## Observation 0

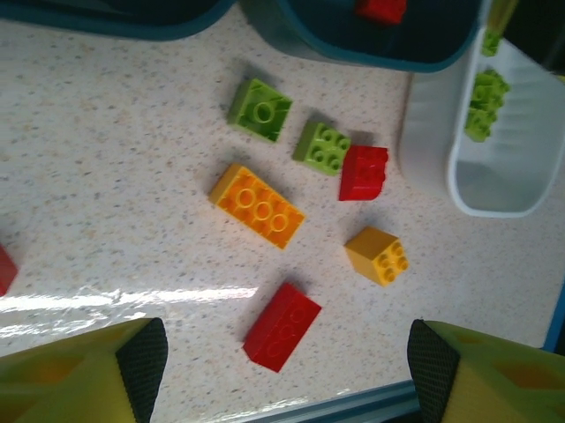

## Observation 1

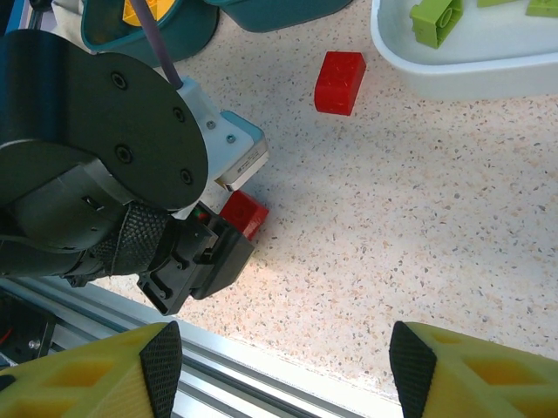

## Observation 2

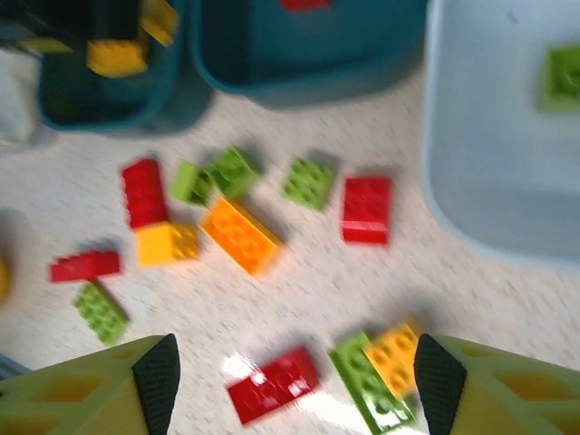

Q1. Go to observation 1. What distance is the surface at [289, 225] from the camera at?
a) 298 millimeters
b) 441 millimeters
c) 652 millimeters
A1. a

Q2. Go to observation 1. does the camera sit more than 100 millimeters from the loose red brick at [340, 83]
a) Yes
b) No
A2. a

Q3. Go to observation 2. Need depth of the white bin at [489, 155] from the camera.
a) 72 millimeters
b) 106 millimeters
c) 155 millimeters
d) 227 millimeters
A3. d

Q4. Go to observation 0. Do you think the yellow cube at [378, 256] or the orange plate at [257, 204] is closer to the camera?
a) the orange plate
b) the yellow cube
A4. a

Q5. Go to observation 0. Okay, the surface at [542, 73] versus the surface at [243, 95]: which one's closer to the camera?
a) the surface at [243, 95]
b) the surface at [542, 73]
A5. a

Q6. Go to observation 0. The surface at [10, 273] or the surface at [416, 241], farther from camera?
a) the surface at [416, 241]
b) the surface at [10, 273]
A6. a

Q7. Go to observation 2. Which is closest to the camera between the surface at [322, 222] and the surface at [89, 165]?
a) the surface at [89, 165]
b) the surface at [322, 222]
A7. b

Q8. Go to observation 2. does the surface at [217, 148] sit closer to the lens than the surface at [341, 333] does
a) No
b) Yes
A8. a

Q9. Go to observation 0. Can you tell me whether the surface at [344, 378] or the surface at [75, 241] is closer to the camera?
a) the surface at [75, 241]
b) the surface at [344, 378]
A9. a

